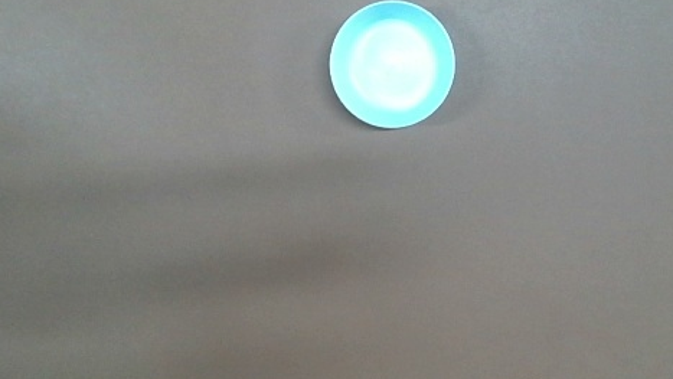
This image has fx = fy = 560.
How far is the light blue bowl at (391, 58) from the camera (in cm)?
53.8
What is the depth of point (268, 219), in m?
0.609
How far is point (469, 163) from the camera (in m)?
0.592
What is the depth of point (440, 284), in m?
0.617
